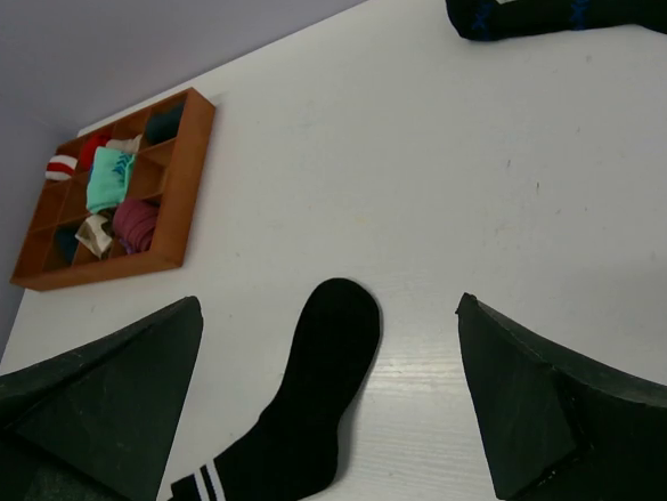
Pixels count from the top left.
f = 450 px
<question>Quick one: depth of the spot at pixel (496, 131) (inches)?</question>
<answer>approximately 16.2 in</answer>
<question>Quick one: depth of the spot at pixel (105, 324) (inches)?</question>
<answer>approximately 24.3 in</answer>
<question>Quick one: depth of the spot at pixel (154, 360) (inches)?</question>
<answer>approximately 4.5 in</answer>
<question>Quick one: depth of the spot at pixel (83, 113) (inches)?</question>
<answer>approximately 35.1 in</answer>
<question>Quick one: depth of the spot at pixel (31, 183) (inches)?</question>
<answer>approximately 34.2 in</answer>
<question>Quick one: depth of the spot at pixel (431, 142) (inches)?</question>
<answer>approximately 17.5 in</answer>
